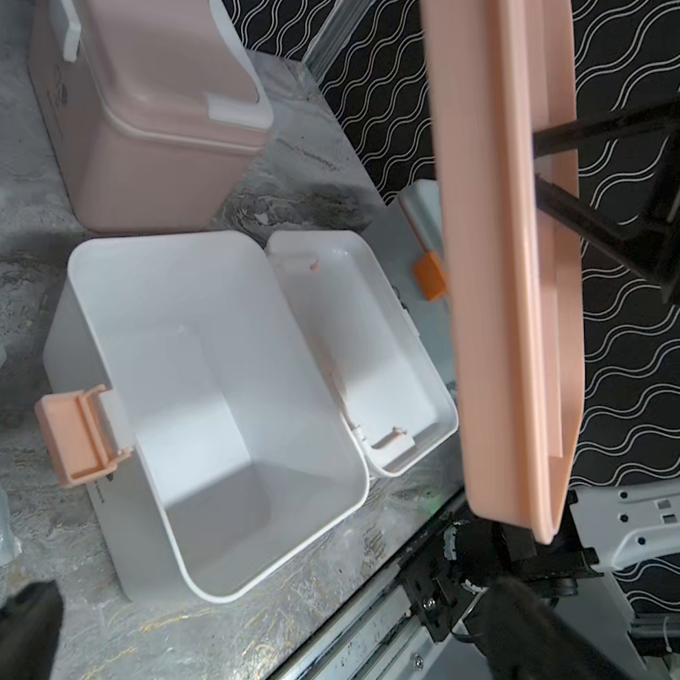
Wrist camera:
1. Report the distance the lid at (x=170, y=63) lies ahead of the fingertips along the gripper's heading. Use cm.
about 36.1 centimetres
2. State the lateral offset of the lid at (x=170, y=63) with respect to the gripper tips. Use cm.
left by 8.4 centimetres
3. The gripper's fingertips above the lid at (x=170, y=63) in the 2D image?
no
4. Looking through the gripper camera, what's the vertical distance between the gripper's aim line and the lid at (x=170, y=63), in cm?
up by 11.5 centimetres
